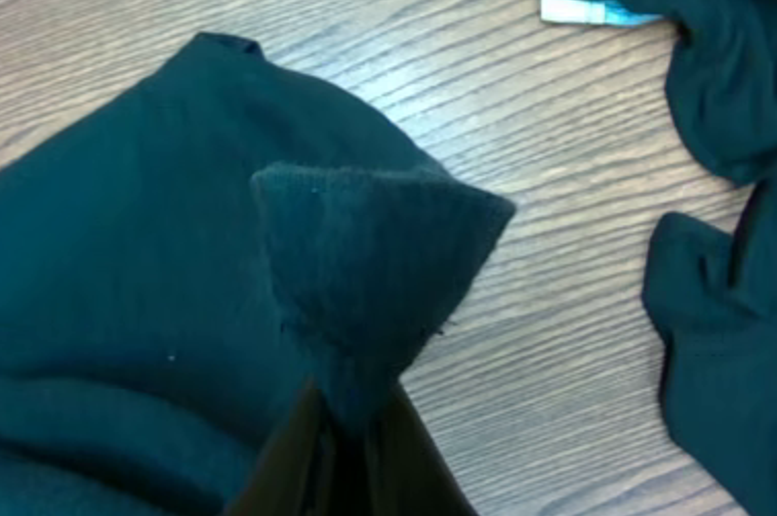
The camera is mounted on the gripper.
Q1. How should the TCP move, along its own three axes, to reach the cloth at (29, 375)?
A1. left 17.4 cm; down 18.1 cm; forward 20.5 cm

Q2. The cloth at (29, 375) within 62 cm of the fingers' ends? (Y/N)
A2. Y

